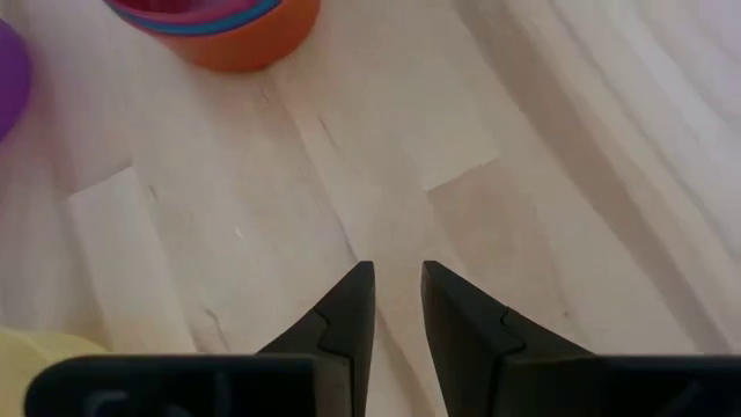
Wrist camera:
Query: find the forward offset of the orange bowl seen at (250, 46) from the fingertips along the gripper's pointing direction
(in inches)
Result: 4.4 inches
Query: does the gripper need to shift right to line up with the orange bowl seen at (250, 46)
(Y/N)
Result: N
